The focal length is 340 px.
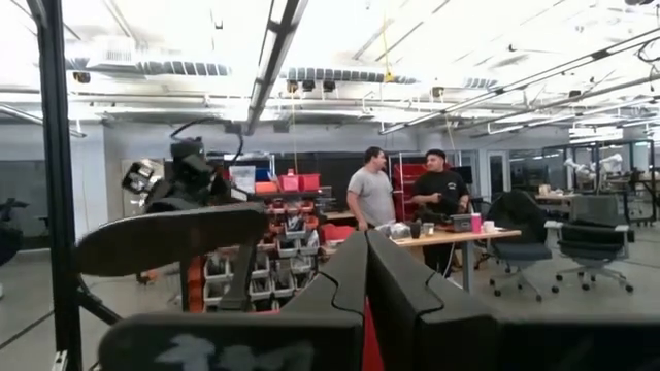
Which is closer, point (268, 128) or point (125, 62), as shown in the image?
point (125, 62)

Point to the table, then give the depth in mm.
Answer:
(441, 237), 2800 mm

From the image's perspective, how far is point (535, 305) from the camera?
3.124 meters

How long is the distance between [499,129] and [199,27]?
177.93 inches

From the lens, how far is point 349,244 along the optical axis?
0.091 m

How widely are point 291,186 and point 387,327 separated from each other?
246.0 centimetres

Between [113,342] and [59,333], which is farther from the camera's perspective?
[59,333]

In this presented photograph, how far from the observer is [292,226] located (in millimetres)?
2464

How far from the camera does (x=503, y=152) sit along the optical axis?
5.298 m

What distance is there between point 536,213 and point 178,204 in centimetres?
330.7

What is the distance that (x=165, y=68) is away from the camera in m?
3.744

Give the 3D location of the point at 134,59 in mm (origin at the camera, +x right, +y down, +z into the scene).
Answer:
(-2135, -1387, 3562)

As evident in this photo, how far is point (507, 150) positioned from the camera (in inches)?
208.22

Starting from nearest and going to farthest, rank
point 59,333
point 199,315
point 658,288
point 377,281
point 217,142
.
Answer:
point 199,315 → point 377,281 → point 59,333 → point 658,288 → point 217,142

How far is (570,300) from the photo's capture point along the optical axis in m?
3.182

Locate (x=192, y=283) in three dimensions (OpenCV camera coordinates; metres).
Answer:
(-1.115, 0.779, 2.649)

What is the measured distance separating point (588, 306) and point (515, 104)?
3250 mm

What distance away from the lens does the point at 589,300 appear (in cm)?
315.9
